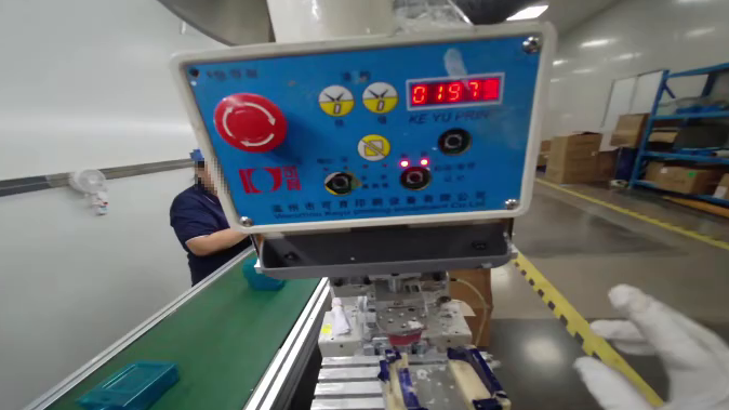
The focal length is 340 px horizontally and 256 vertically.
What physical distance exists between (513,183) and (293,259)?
0.200 meters

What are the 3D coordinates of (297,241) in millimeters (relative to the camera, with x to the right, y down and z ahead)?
(-61, 45, 305)

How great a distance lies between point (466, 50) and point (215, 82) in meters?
0.142

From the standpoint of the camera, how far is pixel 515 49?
0.205 m

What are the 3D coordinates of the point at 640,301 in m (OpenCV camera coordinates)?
(0.154, 0.071, 0.174)

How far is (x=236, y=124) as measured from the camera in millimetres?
199

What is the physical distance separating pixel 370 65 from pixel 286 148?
0.254ft

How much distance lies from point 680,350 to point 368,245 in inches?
8.86

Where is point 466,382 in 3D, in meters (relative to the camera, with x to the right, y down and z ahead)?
(0.140, 0.324, 0.407)

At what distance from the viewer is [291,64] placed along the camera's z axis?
0.211 meters

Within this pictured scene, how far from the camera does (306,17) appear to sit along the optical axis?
26.6cm

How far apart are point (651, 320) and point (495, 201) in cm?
12.7

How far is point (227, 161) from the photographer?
23.0 cm

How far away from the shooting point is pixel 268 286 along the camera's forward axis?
0.982 m

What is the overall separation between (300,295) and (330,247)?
0.721 m

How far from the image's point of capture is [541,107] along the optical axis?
0.215 meters

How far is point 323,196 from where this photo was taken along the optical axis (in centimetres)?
23.8

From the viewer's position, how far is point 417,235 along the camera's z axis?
29.8 centimetres
